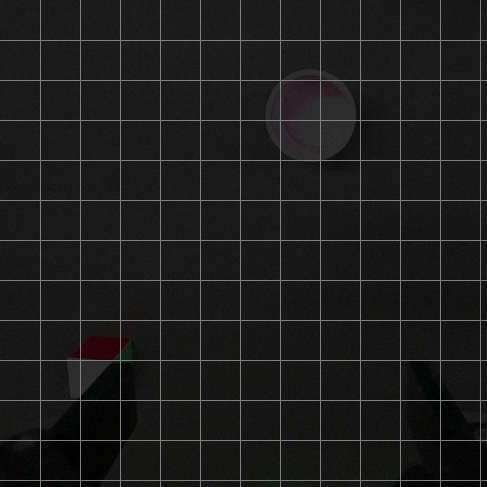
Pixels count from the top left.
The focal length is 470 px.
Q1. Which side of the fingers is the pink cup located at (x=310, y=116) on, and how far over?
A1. 0.020 m right.

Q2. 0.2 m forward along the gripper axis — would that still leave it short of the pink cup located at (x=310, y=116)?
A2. Yes.

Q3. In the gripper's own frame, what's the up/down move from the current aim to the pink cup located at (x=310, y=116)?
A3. 0.144 m up.

